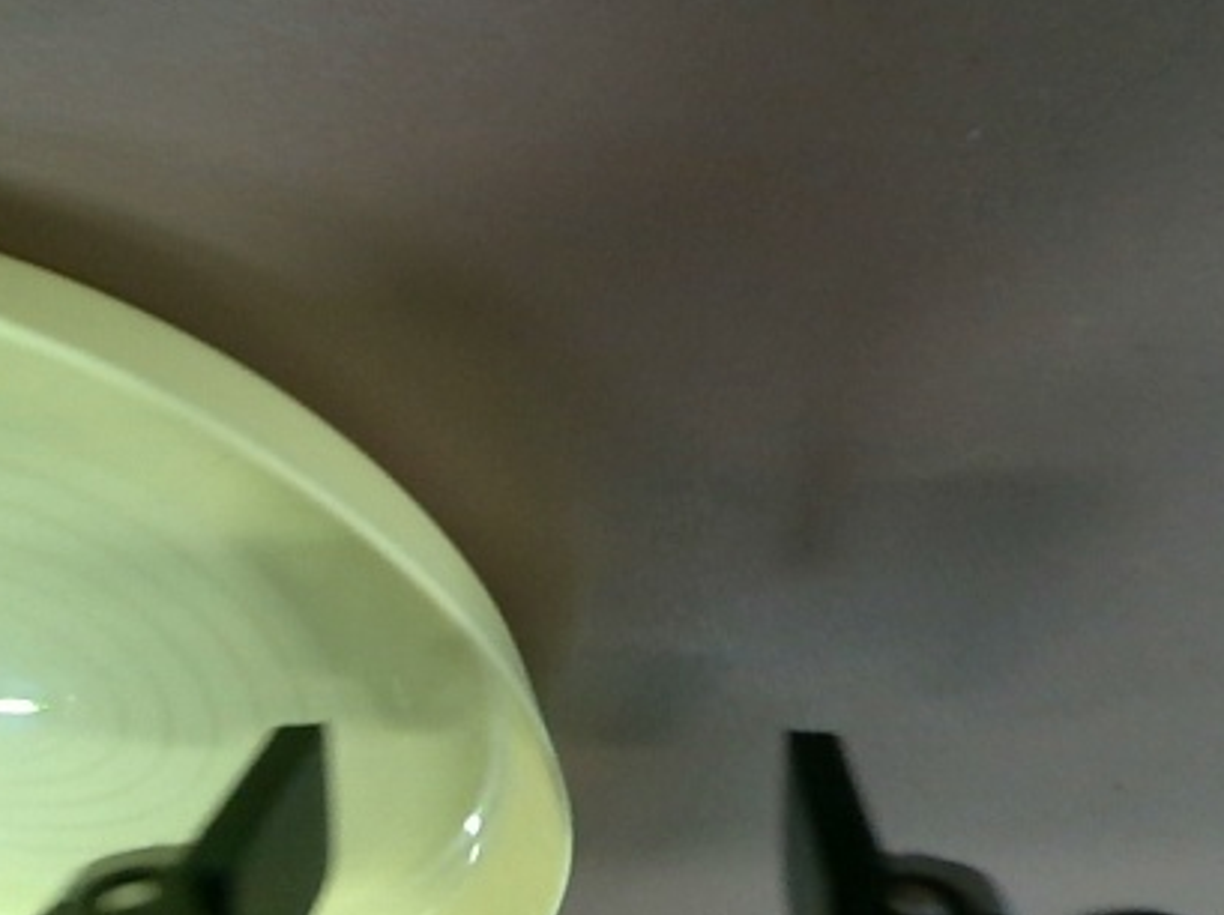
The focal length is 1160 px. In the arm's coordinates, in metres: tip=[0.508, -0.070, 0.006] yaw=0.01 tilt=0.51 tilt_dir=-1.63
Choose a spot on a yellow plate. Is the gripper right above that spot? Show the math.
Yellow plate: pixel (16, 560)
Going straight down, the gripper lands at: (562, 783)
Offset right in the image ≈ -0.070 m
Offset up in the image ≈ 0.036 m
Image right, in the arm's axes = (cos(yaw), sin(yaw)) = (cos(0.01), sin(0.01)) = (1.000, 0.010)
Image up, in the arm's axes = (-sin(yaw), cos(yaw)) = (-0.010, 1.000)
Move = offset right * image right + offset up * image up = -0.070 * (1.000, 0.010) + 0.036 * (-0.010, 1.000) = (-0.070, 0.035) m
Target = tip + move = (0.508, -0.070) + (-0.070, 0.035) = (0.438, -0.035) m
Distance to move = sqrt((-0.070)^2 + 0.035^2) = 0.078 m
Lined up (within 0.02 m)? 0.078 >= 0.02, so no
